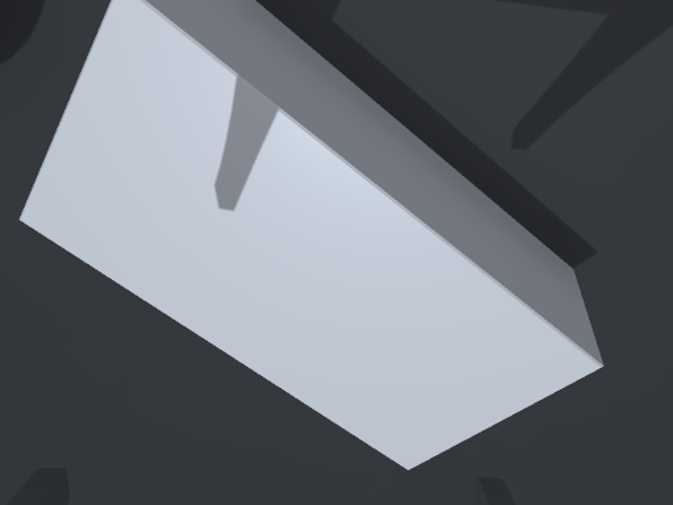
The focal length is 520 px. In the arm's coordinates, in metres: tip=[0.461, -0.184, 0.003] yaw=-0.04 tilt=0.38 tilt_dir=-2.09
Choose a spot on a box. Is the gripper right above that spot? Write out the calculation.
Box: pixel (304, 229)
Where the gripper would land: (341, 262)
Error right in the picture ~ -0.015 m
Error up in the picture ~ 0.012 m
Picture right, in the arm's axes = (cos(yaw), sin(yaw)) = (cos(-0.04), sin(-0.04)) = (0.999, -0.040)
Picture up, in the arm's axes = (-sin(yaw), cos(yaw)) = (0.040, 0.999)
Move = error right * picture right + error up * picture up = -0.015 * (0.999, -0.040) + 0.012 * (0.040, 0.999) = (-0.015, 0.013) m
New position = tip + move = (0.461, -0.184) + (-0.015, 0.013) = (0.446, -0.171) m
Distance to move = sqrt((-0.015)**2 + 0.013**2) = 0.01985 m
Lined up (within 0.02 m)? 0.01985 < 0.02, so yes
